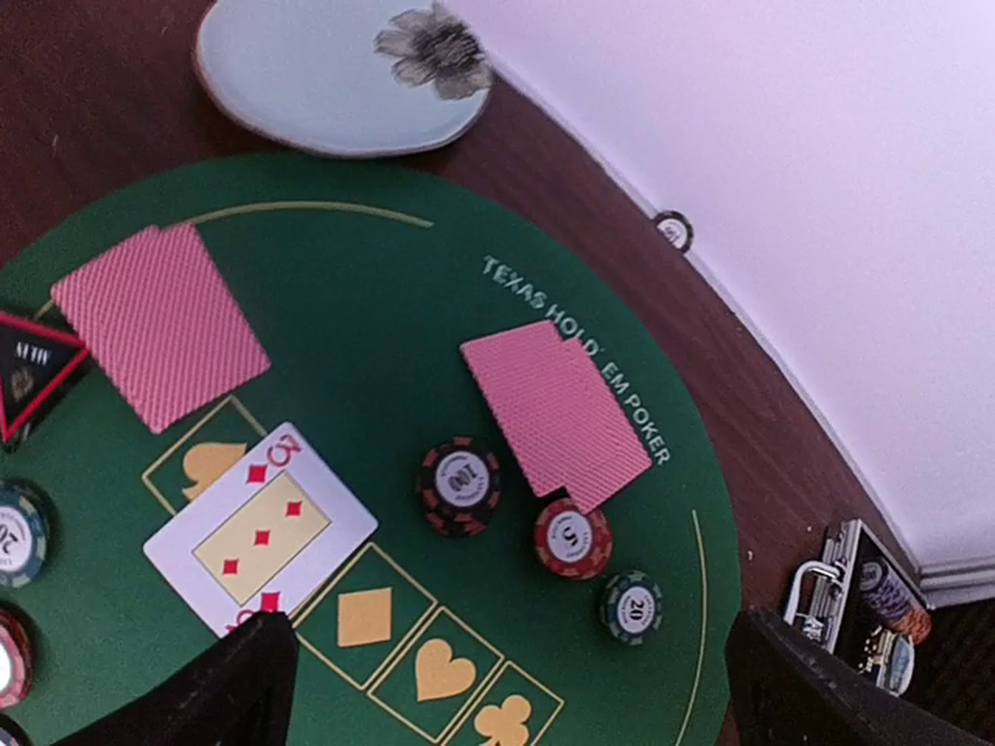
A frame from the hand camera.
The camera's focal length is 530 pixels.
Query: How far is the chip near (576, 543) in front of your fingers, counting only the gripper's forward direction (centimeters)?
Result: 13.6 centimeters
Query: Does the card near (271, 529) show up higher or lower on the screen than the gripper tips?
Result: higher
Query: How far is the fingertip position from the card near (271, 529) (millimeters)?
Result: 152 millimeters
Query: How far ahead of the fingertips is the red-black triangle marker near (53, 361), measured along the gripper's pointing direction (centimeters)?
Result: 9.2 centimeters
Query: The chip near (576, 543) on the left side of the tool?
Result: nope
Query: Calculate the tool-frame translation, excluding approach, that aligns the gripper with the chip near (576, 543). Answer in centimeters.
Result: right 3.3 centimeters / down 9.5 centimeters
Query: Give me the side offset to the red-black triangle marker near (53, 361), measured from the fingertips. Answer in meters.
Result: left 0.195 meters
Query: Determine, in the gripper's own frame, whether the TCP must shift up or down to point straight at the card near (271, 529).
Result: down
